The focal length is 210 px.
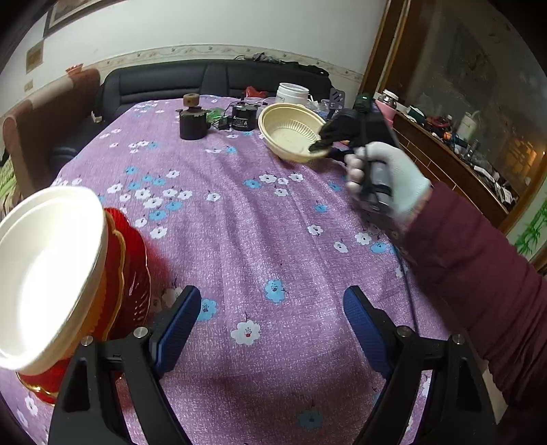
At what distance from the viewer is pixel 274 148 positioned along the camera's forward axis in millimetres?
347

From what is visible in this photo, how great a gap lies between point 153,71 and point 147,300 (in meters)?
1.62

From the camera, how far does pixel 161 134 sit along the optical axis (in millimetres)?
380

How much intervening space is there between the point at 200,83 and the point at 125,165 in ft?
4.06

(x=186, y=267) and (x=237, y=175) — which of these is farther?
(x=237, y=175)

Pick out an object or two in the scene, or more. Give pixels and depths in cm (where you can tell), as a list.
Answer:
- white bowl (48, 274)
- red plate (133, 274): 11.9 cm

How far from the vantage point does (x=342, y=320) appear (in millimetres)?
190

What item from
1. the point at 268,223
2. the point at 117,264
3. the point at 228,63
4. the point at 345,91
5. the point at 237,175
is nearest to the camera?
the point at 117,264

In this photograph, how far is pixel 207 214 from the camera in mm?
252

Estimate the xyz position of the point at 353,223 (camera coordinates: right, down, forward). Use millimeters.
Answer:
(119, -11, 293)

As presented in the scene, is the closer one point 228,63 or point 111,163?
point 111,163

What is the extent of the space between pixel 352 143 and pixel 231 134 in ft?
0.87

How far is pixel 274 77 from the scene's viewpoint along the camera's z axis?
123.6cm

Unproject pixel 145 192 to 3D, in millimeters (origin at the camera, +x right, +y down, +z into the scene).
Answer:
(-181, -54, 256)

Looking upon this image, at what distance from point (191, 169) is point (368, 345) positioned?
0.32 meters

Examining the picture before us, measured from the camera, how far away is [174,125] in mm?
419

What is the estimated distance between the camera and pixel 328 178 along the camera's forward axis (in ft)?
1.19

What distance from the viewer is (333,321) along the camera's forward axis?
0.619 ft
